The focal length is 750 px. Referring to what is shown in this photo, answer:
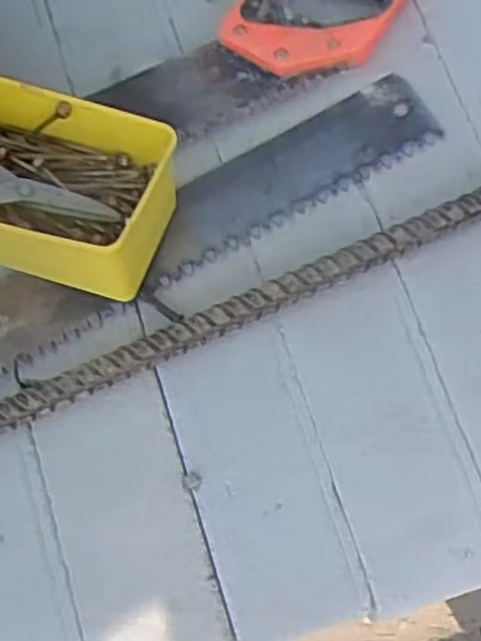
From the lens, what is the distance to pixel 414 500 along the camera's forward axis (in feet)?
1.669

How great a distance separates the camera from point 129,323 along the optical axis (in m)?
0.579

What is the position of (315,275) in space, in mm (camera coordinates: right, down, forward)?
(56, -31, 561)

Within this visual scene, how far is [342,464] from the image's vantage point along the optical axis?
0.526 metres

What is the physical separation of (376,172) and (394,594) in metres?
0.326

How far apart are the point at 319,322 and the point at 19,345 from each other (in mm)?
224

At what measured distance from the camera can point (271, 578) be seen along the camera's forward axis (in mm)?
496

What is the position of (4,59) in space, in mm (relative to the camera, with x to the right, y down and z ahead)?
(-191, -208, 677)

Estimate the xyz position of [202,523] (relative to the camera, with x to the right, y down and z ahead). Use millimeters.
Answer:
(-27, 143, 517)

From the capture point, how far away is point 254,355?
0.561 m

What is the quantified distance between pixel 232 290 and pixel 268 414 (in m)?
0.102

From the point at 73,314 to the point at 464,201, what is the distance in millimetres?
305

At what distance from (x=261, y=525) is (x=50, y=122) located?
32.2 centimetres

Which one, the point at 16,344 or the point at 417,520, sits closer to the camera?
the point at 417,520

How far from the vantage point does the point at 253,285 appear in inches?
23.18

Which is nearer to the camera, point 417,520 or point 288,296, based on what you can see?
point 417,520

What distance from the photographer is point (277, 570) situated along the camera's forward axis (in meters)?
0.498

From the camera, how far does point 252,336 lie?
1.855ft

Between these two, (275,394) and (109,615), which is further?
(275,394)

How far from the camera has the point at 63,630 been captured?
1.621ft

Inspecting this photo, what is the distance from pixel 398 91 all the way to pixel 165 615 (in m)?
0.446
